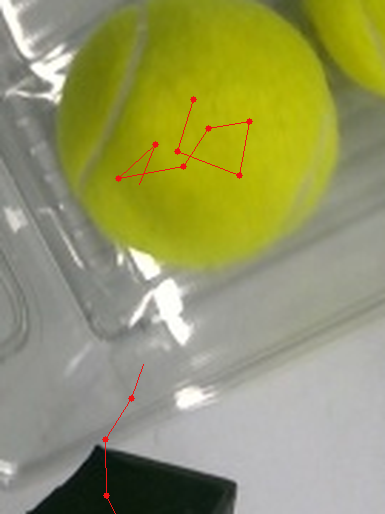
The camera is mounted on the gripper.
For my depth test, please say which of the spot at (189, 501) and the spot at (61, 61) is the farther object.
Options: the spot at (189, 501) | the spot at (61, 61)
the spot at (61, 61)
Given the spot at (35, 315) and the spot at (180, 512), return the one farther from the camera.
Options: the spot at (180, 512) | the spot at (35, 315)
the spot at (35, 315)
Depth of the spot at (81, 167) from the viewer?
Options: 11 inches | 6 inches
6 inches
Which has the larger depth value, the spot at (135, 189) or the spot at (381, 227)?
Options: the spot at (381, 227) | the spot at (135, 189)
the spot at (381, 227)
